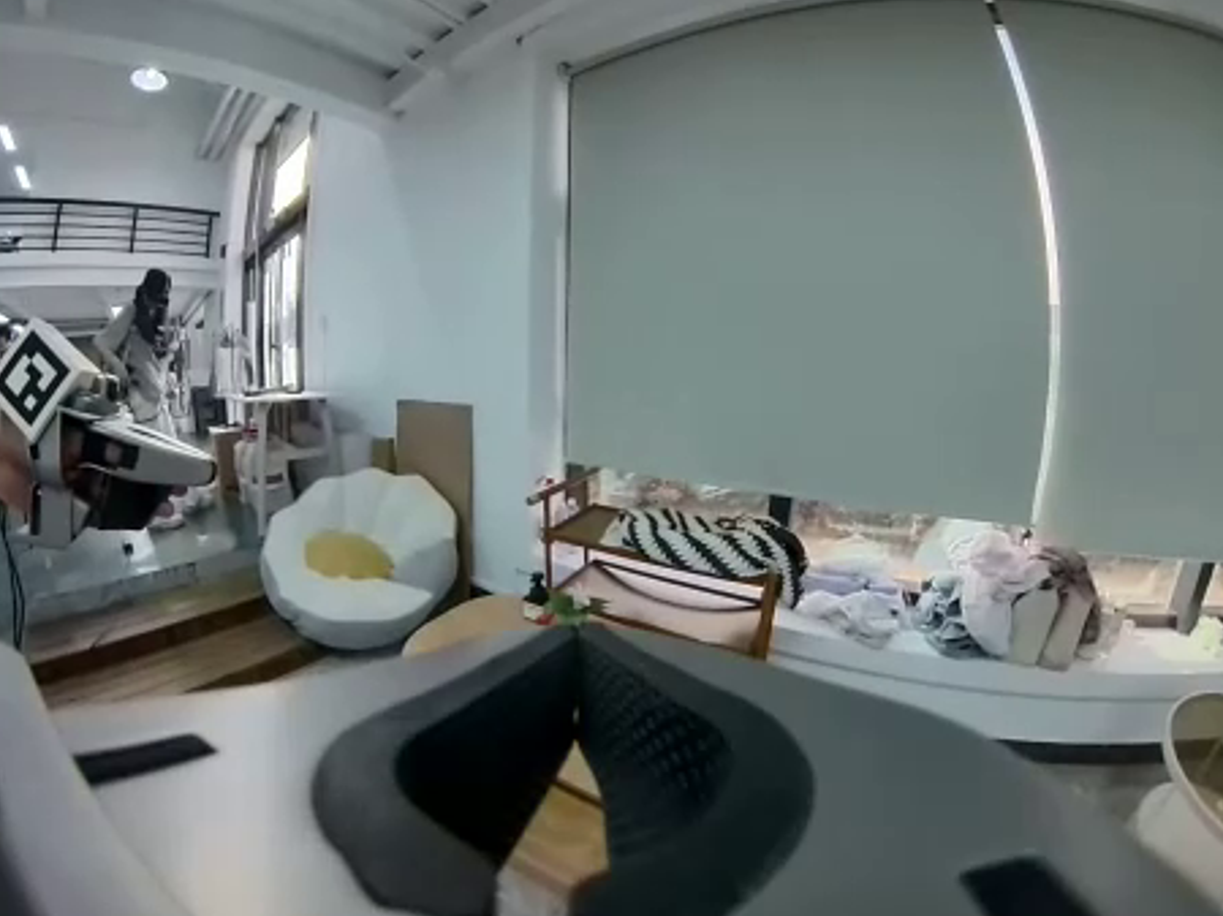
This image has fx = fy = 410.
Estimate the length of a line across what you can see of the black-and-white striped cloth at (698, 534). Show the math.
Actual size ≈ 50.1 cm
Edge pixels: (628, 511), (803, 570)
Apparent size = sqrt((803 - 628)^2 + (570 - 511)^2) = 185 px
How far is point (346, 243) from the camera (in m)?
2.325
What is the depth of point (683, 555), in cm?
97.4
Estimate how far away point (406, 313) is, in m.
2.007
